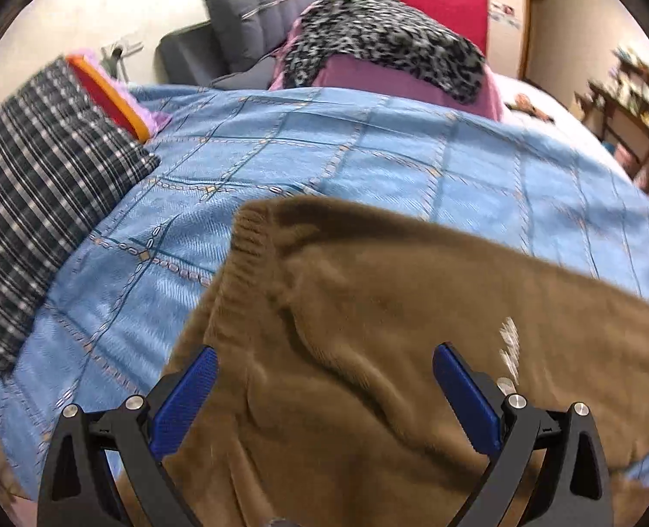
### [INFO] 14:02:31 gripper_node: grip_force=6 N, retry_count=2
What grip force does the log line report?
The log line reports a grip force of 6 N.

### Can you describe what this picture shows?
A brown garment lies on a bed with a blue denim-look cover, with two black gripper fingers with blue pads in front and pillows and other fabrics further back.

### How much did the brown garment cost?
The photo doesn't show what the brown garment cost, so I can't tell.

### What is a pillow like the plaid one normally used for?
It is normally used to support the head or body while resting.

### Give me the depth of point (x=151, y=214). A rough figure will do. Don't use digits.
twelve inches

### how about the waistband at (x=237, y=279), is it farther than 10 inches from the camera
no

